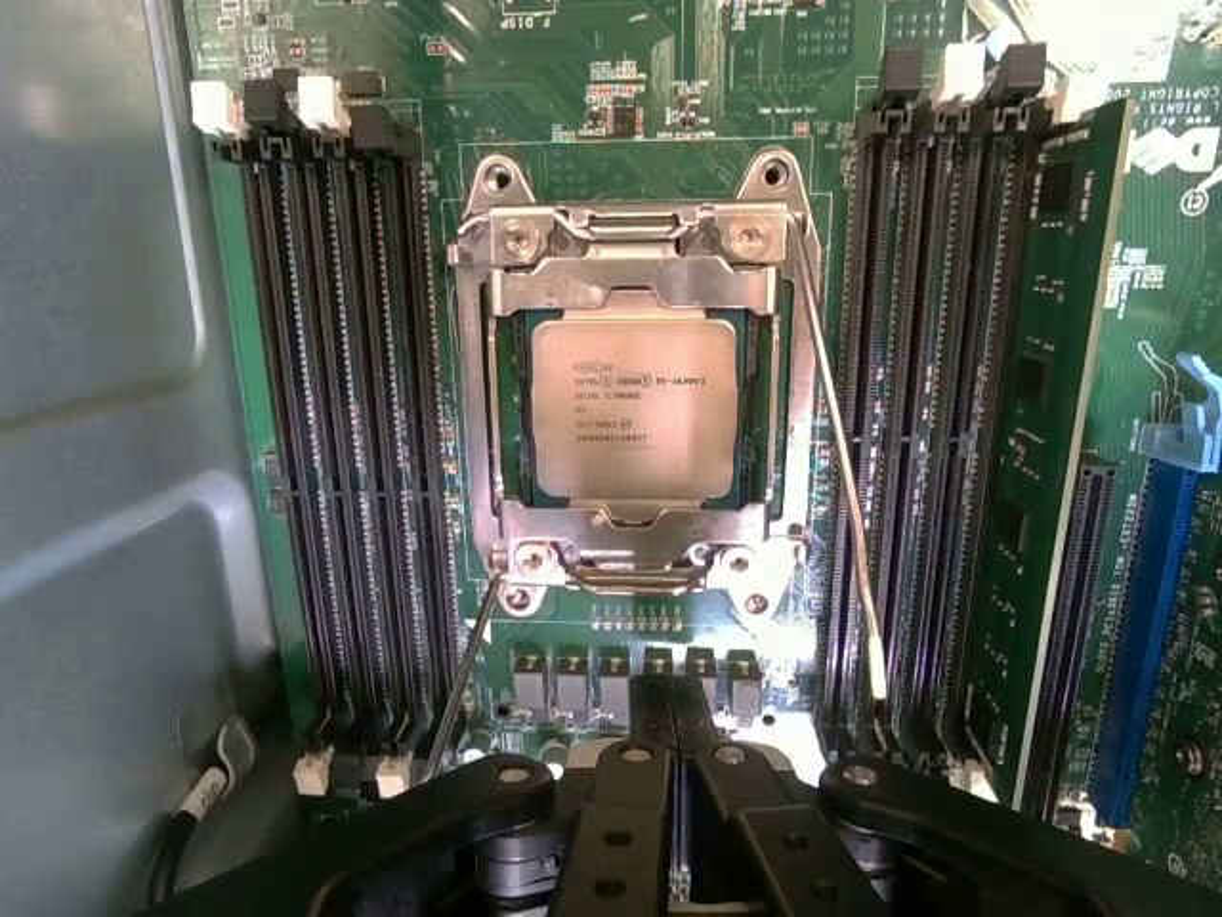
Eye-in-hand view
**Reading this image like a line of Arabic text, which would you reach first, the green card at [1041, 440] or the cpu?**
The green card

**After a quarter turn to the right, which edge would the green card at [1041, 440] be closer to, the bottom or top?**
Bottom

